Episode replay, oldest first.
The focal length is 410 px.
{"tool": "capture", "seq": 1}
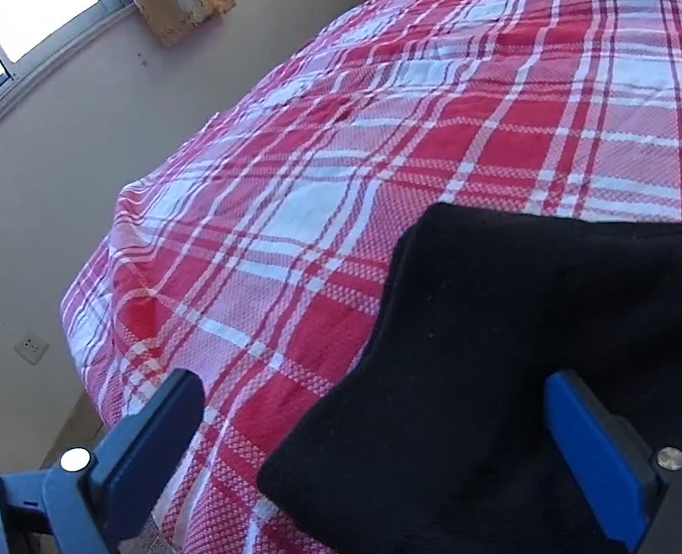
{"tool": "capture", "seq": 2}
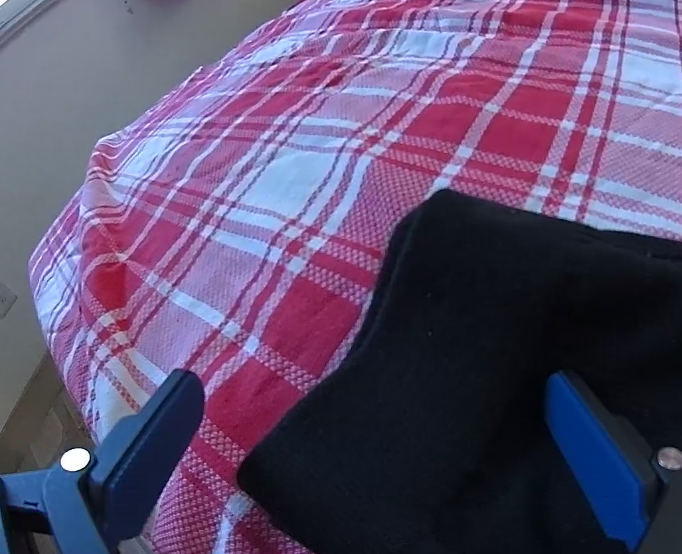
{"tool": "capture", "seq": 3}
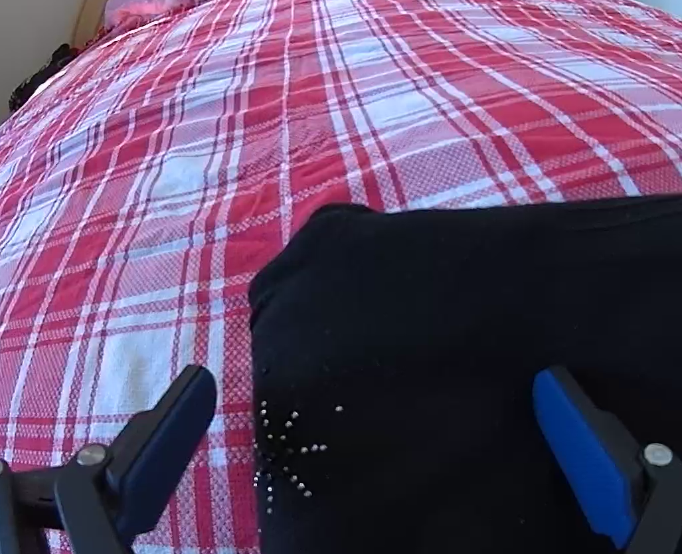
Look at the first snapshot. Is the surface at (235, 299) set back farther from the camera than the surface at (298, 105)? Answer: No
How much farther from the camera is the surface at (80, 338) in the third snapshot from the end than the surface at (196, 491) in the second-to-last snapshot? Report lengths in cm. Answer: 15.6 centimetres
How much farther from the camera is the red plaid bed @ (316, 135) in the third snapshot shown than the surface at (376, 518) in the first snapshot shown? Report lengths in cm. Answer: 16.7 centimetres
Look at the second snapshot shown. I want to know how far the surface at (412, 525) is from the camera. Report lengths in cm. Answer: 9.5 centimetres
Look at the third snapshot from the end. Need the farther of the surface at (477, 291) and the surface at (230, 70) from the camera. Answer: The surface at (230, 70)
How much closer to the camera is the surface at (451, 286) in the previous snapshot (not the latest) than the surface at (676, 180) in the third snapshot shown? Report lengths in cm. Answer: 2.8 centimetres
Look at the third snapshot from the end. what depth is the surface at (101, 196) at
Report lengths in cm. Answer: 108.5 centimetres
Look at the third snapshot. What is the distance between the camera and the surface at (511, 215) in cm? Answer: 12.2 centimetres
